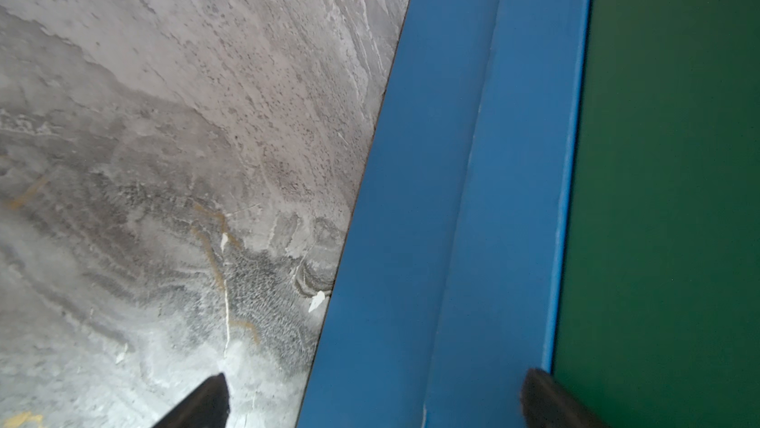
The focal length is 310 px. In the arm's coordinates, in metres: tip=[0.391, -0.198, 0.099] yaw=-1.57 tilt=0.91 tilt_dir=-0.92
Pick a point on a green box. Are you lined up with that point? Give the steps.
Green box: pixel (702, 169)
Spot straight below the gripper: (260, 324)
Gap right in the image ≈ 0.062 m
Gap up in the image ≈ 0.062 m
Image right, in the arm's axes = (cos(yaw), sin(yaw)) = (cos(-1.57), sin(-1.57)) = (0.001, -1.000)
Image up, in the arm's axes = (-sin(yaw), cos(yaw)) = (1.000, 0.001)
Move = gap right × image right + gap up × image up = 0.062 × (0.001, -1.000) + 0.062 × (1.000, 0.001) = (0.062, -0.062) m
New position = tip + move = (0.391, -0.198) + (0.062, -0.062) = (0.453, -0.260) m
Distance to move = √(0.062² + (-0.062)²) = 0.088 m
Lined up (within 0.02 m)? 0.088 ≥ 0.02, so no
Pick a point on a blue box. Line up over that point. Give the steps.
Blue box: pixel (443, 216)
Spot straight below the gripper: (260, 324)
Gap right in the image ≈ 0.056 m
Gap up in the image ≈ 0.050 m
Image right, in the arm's axes = (cos(yaw), sin(yaw)) = (cos(-1.57), sin(-1.57)) = (0.001, -1.000)
Image up, in the arm's axes = (-sin(yaw), cos(yaw)) = (1.000, 0.001)
Move = gap right × image right + gap up × image up = 0.056 × (0.001, -1.000) + 0.050 × (1.000, 0.001) = (0.050, -0.056) m
New position = tip + move = (0.391, -0.198) + (0.050, -0.056) = (0.441, -0.254) m
Distance to move = √(0.050² + (-0.056)²) = 0.075 m
Lined up to begin with (within 0.02 m)? 0.075 ≥ 0.02, so no
